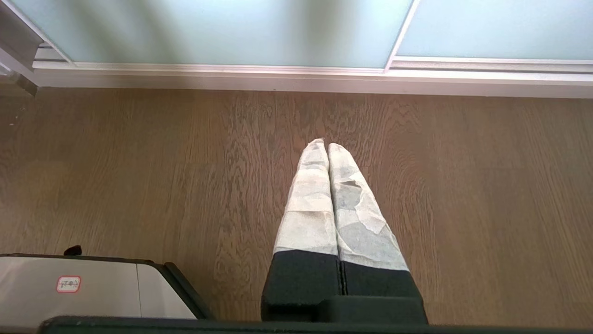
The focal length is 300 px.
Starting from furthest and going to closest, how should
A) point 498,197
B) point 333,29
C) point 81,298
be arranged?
point 498,197 > point 333,29 > point 81,298

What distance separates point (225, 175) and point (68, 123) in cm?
46.0

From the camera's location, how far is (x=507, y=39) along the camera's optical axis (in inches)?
26.28

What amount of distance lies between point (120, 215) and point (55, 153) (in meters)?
0.254

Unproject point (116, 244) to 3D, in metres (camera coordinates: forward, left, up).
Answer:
(0.695, 0.428, -0.180)

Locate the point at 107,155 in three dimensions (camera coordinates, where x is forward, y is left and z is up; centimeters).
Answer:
(76.9, 49.7, 3.1)

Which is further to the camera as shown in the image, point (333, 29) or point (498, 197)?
point (498, 197)

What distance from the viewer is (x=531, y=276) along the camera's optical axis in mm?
711

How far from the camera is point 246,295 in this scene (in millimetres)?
667

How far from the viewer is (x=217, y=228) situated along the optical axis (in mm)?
714

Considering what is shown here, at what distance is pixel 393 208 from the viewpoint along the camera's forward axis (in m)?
0.743

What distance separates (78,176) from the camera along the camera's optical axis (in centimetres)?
74.9

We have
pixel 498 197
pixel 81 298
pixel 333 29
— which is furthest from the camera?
pixel 498 197

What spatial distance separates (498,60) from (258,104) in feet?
2.041

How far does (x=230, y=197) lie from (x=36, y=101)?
0.616 m

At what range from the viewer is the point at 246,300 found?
26.11 inches

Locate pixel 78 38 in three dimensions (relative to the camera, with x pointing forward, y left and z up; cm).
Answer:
(68.3, 51.0, 29.8)

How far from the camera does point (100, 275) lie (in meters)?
0.434

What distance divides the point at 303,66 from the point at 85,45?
528 millimetres

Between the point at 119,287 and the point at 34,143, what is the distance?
0.600 meters

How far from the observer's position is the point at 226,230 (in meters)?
0.713

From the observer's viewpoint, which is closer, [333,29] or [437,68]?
[333,29]

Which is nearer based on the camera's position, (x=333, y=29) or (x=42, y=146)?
(x=333, y=29)
